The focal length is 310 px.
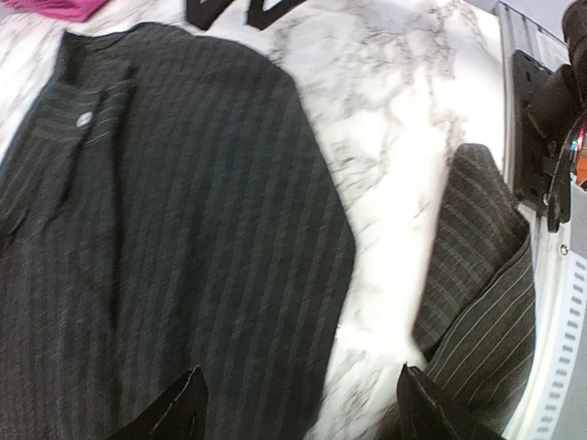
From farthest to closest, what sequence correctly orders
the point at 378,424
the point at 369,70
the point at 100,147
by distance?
the point at 369,70 → the point at 100,147 → the point at 378,424

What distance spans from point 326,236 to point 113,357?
156 millimetres

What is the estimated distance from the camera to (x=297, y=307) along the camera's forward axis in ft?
0.568

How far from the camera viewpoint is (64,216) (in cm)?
17.4

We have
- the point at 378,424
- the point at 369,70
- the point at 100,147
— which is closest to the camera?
the point at 378,424

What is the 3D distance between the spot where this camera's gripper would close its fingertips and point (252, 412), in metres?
0.087

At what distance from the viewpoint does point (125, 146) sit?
0.192 metres

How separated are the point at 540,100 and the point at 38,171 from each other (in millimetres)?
430

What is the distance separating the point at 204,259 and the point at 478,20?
1.243 ft

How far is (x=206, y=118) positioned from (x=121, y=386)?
18.7 centimetres

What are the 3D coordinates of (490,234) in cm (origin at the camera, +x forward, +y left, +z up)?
(17.2, -12.1, -0.5)

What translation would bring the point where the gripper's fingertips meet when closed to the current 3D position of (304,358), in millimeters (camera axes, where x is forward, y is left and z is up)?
(74, -2, -23)

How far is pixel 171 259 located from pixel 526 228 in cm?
22.6

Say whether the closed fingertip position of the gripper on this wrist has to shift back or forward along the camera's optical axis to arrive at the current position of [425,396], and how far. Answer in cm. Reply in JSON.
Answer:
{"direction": "back", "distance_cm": 2.3}

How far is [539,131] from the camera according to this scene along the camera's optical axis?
0.706ft

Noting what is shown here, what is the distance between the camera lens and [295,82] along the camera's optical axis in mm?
222

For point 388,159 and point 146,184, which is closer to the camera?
point 146,184

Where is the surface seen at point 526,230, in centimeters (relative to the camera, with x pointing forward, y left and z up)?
(16.2, -14.6, -0.3)

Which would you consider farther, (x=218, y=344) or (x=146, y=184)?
(x=146, y=184)

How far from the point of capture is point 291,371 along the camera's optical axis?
16.4 cm

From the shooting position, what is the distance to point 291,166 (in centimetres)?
19.5

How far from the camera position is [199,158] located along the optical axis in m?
0.194

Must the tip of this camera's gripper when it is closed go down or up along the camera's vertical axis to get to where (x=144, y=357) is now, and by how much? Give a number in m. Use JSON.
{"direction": "down", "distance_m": 0.027}

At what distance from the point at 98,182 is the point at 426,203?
230mm

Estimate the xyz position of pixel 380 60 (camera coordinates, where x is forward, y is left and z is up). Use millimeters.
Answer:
(233, -69, 142)

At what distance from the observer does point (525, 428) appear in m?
0.165

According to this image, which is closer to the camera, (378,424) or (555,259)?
(378,424)
